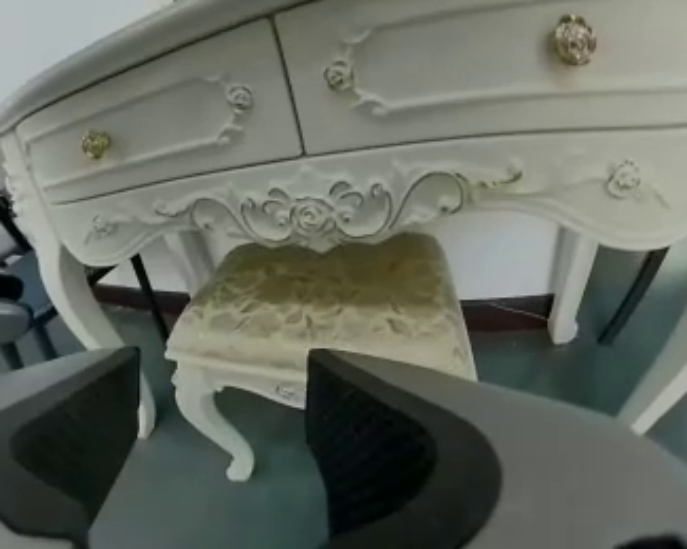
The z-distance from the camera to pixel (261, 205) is 10.2 inches.
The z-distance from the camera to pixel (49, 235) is 11.8 inches.
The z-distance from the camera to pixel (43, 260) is 12.4 inches.
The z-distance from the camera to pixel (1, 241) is 20.2 inches.
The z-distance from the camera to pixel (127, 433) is 3.2 inches.
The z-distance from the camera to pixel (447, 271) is 15.8 inches.
